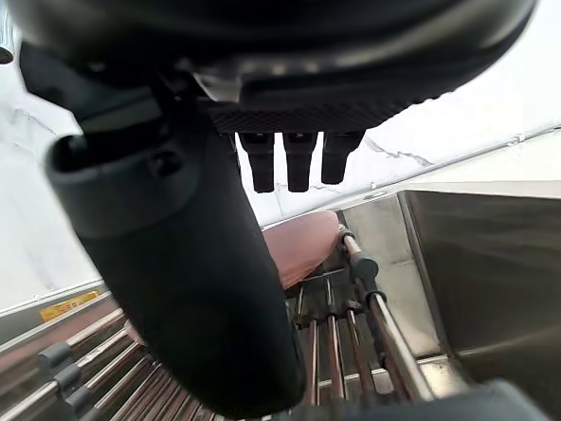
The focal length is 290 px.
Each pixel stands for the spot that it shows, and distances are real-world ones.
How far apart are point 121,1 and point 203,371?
2.74 inches

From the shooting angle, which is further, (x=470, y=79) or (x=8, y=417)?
(x=8, y=417)

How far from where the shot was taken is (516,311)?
6.89 inches

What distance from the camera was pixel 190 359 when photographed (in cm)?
6.2

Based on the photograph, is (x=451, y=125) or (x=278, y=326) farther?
(x=451, y=125)

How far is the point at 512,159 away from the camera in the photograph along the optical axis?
37.6 cm

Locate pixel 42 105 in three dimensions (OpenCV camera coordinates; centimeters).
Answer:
(-45.2, -19.9, 54.7)

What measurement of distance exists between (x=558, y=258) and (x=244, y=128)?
161 mm

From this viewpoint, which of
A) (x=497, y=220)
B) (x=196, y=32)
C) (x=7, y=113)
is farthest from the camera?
(x=7, y=113)

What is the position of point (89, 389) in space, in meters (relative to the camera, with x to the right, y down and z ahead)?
(-0.139, 0.130, 0.208)

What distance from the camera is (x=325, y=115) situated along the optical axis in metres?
0.07

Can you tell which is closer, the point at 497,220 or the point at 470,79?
the point at 470,79

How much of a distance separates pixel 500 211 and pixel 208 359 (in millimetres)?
173

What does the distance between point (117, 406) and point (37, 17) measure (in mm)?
259

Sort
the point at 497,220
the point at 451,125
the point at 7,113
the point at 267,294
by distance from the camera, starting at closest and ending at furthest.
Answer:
1. the point at 267,294
2. the point at 497,220
3. the point at 451,125
4. the point at 7,113

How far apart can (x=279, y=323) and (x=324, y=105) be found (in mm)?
51

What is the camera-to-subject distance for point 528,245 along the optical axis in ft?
0.49

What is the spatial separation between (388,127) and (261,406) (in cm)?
45.5

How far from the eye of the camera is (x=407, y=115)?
17.47 inches

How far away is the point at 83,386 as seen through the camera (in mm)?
206

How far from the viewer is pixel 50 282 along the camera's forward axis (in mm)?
584

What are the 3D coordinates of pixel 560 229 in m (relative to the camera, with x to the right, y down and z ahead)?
(0.129, 0.009, 0.129)

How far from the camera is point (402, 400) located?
3.09 inches
